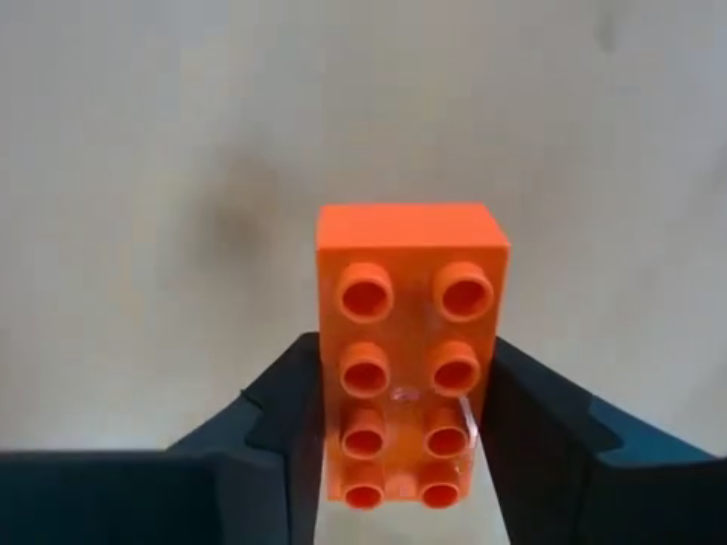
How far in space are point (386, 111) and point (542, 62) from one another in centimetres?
4.8

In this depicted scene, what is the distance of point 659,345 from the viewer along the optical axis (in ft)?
0.583

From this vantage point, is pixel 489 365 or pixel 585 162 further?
pixel 585 162

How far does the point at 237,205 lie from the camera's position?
151 mm

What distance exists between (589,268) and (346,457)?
0.368 feet

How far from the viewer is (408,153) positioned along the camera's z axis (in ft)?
0.492

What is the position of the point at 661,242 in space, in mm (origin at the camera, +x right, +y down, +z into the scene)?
(100, -10, 165)

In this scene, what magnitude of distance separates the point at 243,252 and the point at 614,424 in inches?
4.65

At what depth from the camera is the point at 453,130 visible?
0.149 metres

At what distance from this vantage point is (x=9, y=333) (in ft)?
0.522

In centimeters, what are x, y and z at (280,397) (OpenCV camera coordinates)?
(-1.3, 1.9, 7.5)

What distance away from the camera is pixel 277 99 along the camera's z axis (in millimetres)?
142

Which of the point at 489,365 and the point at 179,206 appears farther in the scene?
the point at 179,206

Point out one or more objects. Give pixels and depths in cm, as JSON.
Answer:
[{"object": "orange-red block", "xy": [409, 288], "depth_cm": 8.1}]

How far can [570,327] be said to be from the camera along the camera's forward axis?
17.2cm

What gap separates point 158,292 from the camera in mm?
158

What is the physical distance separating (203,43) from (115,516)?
0.133m

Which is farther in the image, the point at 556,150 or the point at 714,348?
the point at 714,348
